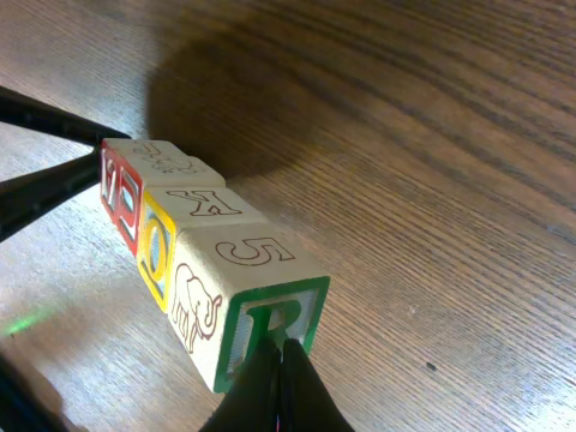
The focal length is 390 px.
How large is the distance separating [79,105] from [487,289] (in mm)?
213

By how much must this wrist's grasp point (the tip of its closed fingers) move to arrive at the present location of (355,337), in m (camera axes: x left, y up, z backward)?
(-0.031, -0.016, -0.068)

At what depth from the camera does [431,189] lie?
136 mm

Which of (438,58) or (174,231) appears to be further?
(438,58)

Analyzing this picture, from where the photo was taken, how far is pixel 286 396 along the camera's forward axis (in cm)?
6.6

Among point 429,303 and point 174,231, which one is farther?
point 429,303

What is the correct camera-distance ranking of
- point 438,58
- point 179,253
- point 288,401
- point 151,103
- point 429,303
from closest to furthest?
point 288,401
point 179,253
point 438,58
point 429,303
point 151,103

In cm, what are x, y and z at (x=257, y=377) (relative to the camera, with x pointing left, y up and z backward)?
(0.6, -3.0, -7.1)

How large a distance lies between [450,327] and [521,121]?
7.4cm

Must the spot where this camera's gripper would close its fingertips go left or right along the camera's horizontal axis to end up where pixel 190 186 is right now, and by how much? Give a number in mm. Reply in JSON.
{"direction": "left", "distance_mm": 30}

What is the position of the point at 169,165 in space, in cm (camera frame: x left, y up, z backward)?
(4.5, 1.9, -14.6)

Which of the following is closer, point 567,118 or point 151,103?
point 567,118

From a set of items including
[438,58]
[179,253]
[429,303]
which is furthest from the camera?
[429,303]

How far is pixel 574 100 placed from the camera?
0.113 meters

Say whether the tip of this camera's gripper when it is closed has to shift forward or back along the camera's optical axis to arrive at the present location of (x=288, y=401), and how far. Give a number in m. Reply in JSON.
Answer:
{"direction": "back", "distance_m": 0.030}

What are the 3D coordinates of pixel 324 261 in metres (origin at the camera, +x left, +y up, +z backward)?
(-0.015, -0.019, -0.162)

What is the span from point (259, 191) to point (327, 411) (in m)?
0.116

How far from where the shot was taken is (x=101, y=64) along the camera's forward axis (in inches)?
7.58

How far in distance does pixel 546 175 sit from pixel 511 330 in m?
0.053

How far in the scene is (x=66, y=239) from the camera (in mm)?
242

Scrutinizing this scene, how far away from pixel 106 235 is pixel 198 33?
127mm

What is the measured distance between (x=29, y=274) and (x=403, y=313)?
262 mm

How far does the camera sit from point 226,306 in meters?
0.083

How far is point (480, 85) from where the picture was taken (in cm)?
12.2

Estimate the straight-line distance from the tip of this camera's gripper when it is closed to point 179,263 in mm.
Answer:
34

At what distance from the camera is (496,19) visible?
0.381 feet

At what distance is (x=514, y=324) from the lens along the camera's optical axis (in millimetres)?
134
